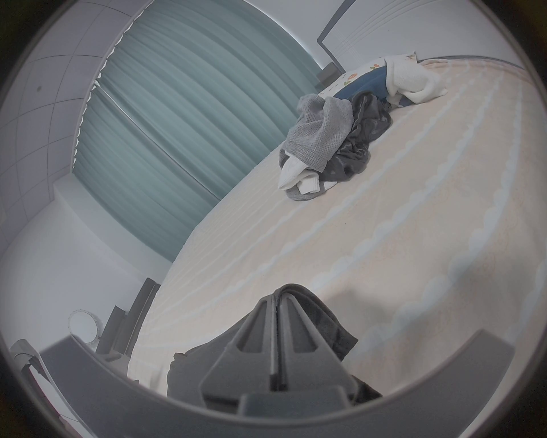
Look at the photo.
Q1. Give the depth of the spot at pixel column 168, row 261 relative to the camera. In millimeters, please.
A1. About 2184 mm from the camera.

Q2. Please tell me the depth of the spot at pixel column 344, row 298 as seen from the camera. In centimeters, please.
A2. Its depth is about 11.9 cm.

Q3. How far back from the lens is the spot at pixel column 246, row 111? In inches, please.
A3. Approximately 46.4 in.

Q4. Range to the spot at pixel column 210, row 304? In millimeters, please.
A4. About 273 mm.

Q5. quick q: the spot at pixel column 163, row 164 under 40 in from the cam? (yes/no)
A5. no

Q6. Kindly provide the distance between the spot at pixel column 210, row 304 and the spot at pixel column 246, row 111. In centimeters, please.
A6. I'd say 149.5 cm.

